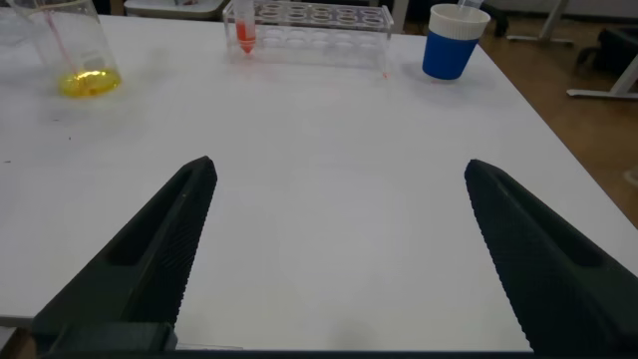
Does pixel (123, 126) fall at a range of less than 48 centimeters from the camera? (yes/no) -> yes
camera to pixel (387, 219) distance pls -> 29.0 centimeters
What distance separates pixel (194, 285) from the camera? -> 23.6 centimeters
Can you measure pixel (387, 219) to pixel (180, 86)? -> 33.5 centimeters
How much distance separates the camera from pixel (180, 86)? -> 44.1 centimeters
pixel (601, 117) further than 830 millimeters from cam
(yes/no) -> yes
